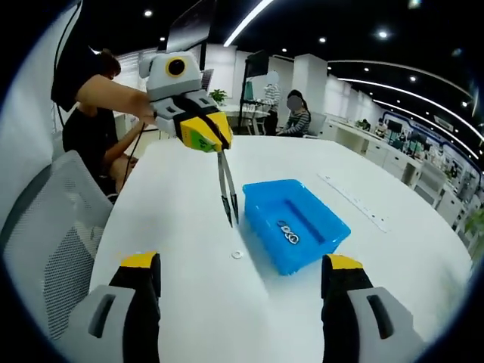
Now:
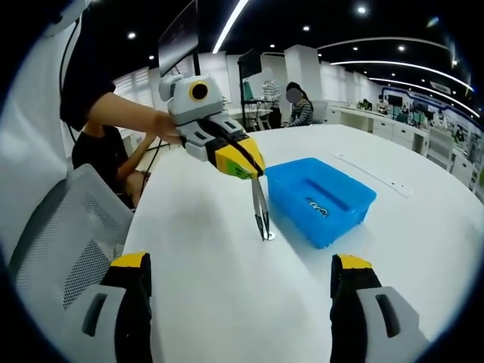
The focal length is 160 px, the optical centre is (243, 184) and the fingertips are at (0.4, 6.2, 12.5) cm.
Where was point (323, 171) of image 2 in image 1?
[303, 195]
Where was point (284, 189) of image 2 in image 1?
[259, 210]
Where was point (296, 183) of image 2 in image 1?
[273, 203]
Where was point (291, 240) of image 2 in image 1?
[257, 262]
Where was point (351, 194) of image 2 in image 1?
[325, 225]
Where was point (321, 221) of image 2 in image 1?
[288, 248]
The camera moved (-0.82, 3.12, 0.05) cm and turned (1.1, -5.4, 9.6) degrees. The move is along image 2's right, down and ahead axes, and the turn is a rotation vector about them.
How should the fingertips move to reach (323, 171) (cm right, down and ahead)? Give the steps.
In image 1: (303, 195)
Lens distortion: too large to triangulate
Depth by eye ≈ 28.7 cm
Right of the camera ≈ 15.7 cm
Down from the camera ≈ -2.5 cm
Offset = (right, down, depth) - fingertips = (15.7, -2.5, 28.7) - (0.4, 6.2, 12.5) = (15.3, -8.7, 16.2) cm
Between the fingers? no
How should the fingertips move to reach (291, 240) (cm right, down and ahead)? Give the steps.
In image 1: (257, 262)
Lens distortion: too large to triangulate
Depth by eye ≈ 20.3 cm
Right of the camera ≈ 6.6 cm
Down from the camera ≈ 7.7 cm
Offset = (right, down, depth) - fingertips = (6.6, 7.7, 20.3) - (0.4, 6.2, 12.5) = (6.2, 1.5, 7.8) cm
Between the fingers? no
